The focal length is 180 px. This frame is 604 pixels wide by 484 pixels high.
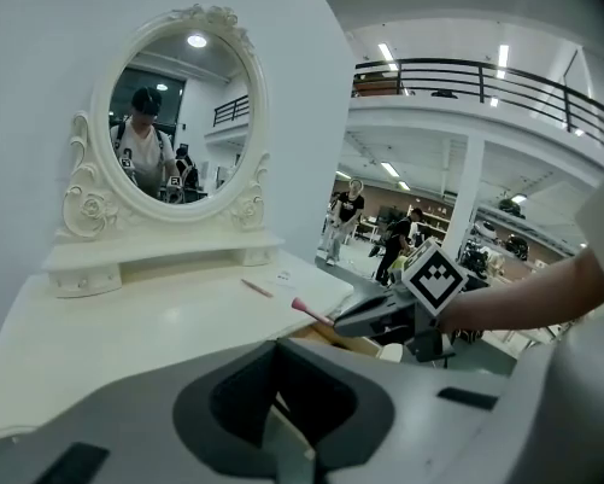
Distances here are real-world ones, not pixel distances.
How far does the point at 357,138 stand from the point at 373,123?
126.0 centimetres

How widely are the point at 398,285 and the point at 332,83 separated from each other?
3.633 ft

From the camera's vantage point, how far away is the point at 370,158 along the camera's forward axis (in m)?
4.359

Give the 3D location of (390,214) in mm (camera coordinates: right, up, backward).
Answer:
(2561, 807, -5151)

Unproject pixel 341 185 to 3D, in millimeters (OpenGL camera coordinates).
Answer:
(1164, 1630, -5191)

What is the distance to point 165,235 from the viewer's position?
0.456 m

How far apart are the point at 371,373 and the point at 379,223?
5640 mm

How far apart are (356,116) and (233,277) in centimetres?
337.8

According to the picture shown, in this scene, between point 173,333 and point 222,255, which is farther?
point 222,255

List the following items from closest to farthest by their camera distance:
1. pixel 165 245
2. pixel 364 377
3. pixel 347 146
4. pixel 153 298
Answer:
pixel 364 377 < pixel 153 298 < pixel 165 245 < pixel 347 146

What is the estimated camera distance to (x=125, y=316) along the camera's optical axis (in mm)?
252

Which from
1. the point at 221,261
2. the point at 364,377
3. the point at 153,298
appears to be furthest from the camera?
the point at 221,261

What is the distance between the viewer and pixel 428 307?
0.200m

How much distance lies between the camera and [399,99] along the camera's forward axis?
7.212 ft

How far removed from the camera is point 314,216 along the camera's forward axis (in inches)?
42.94

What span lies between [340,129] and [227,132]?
4465 millimetres

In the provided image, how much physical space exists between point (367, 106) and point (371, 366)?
3.480m

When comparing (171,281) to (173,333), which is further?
(171,281)

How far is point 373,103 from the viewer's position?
246.1 cm

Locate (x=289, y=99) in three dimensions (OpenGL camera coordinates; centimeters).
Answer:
(-3.2, 60.4, -66.8)

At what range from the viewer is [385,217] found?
517.5 cm

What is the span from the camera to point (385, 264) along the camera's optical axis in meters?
3.404

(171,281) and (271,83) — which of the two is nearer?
(171,281)
